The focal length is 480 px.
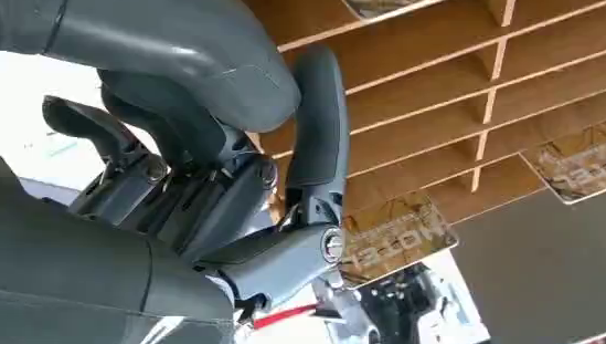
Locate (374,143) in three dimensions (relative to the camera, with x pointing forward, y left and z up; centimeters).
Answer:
(20.7, -3.1, 1.3)

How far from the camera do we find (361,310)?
6.893ft

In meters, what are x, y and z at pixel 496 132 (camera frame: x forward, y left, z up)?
(0.233, -0.094, 0.020)

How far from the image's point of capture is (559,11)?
17.4 cm

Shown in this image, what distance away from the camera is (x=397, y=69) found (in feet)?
0.56

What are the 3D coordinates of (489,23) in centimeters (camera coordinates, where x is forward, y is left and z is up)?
(17.5, -6.9, 5.5)

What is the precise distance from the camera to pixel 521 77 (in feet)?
0.63

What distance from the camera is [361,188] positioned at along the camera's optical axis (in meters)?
0.23

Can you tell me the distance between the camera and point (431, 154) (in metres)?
0.23

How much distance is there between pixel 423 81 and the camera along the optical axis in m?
0.19

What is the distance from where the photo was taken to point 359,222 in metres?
0.22

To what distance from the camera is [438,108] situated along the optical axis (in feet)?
0.69
